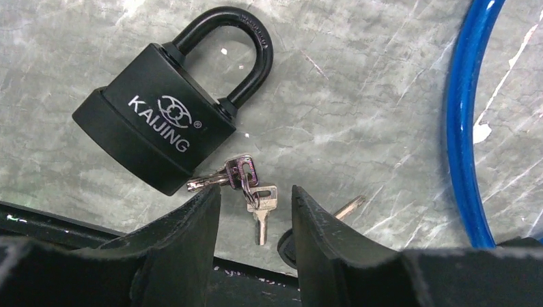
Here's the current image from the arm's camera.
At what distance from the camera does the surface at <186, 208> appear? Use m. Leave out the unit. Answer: 0.106
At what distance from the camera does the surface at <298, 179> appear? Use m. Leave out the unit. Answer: 0.172
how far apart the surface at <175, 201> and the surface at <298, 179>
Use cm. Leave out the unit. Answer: 7.2
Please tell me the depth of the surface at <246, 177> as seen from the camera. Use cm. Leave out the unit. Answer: 16.7
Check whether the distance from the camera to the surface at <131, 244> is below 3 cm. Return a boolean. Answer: false
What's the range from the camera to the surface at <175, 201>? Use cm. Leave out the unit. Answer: 17.0
